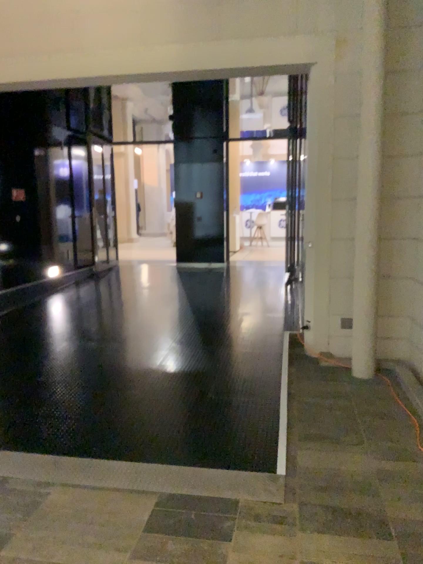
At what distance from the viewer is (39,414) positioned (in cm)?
362

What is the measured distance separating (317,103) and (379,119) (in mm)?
611

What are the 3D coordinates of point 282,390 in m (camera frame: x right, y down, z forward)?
(0.60, 0.96, 3.99)

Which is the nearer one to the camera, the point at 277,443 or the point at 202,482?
the point at 202,482

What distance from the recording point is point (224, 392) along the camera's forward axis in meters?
3.89

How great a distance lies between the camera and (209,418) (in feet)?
11.3

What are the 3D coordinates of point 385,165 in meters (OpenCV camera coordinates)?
(1.73, -1.10, 4.71)

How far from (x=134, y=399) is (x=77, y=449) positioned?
741 millimetres

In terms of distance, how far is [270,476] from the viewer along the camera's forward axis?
2.78 m

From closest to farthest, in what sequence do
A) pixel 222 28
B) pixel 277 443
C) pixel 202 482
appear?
pixel 202 482
pixel 277 443
pixel 222 28

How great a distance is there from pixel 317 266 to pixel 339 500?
2715 millimetres

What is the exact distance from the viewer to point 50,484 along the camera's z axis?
8.93 ft

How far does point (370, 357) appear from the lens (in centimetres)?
445

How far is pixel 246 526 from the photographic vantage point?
2.37 meters

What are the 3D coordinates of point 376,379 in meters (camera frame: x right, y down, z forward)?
(1.54, 0.95, 4.40)

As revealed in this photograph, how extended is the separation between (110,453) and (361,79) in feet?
11.9

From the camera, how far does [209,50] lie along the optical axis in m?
4.80

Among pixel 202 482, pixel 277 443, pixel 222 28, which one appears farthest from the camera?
pixel 222 28

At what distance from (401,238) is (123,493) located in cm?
347

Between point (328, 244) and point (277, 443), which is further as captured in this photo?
point (328, 244)

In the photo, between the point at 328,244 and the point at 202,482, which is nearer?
the point at 202,482

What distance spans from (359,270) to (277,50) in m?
2.31

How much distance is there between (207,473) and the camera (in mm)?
2783
